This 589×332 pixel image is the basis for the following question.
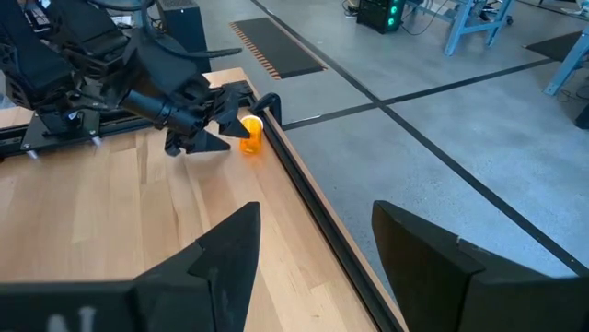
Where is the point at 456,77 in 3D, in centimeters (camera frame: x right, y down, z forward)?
(137.0, -72.6, 248.6)

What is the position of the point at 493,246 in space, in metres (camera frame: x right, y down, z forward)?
(0.872, 0.355, 1.283)

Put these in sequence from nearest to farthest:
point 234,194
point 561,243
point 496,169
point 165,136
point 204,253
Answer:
point 204,253 → point 234,194 → point 165,136 → point 561,243 → point 496,169

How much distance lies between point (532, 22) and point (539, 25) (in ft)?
0.342

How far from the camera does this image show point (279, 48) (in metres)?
2.946

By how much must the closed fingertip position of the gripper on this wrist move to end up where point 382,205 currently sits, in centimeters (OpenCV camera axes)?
(2.0, -0.5, -0.9)

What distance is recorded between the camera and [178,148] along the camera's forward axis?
50.6 cm

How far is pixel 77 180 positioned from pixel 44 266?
0.164 metres

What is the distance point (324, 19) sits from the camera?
3.623 metres

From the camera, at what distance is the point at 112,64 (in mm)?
383

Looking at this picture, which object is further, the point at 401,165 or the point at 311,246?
the point at 401,165

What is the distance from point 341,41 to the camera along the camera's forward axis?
10.225ft

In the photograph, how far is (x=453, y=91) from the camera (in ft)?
7.561

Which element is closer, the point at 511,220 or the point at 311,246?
the point at 311,246

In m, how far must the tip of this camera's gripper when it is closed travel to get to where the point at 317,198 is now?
0.358

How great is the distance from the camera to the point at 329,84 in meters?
2.411

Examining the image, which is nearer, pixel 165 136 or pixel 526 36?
pixel 165 136

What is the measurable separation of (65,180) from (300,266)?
428mm

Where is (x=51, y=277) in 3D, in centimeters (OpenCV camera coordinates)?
(-31.1, 14.5, 38.0)

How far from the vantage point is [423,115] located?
206.4 cm

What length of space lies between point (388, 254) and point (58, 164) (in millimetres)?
630

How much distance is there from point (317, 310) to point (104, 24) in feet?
1.475

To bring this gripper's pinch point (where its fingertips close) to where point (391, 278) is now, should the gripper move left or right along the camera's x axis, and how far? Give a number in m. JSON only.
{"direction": "right", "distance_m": 0.020}

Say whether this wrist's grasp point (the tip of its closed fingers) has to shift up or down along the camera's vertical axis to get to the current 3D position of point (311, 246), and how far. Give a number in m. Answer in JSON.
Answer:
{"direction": "down", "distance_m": 0.095}

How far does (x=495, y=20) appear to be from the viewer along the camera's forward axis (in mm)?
2840

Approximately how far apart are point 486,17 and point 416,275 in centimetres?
391.4

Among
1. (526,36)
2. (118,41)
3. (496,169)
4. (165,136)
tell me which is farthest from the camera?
(526,36)
